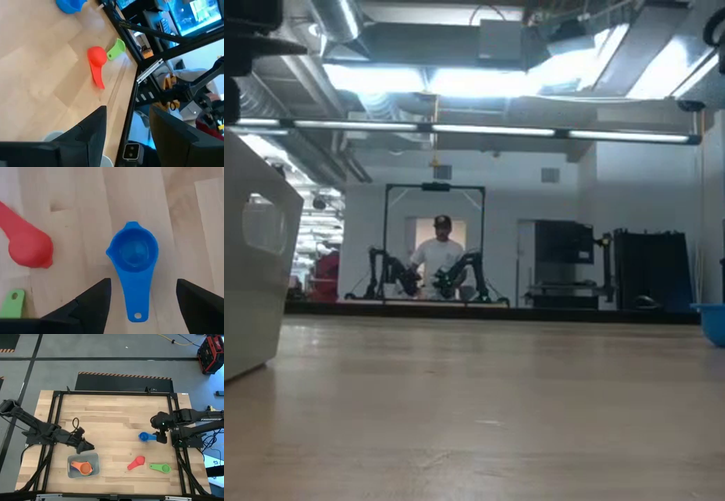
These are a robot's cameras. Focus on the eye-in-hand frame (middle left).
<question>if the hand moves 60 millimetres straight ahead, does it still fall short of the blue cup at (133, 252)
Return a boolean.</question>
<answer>True</answer>
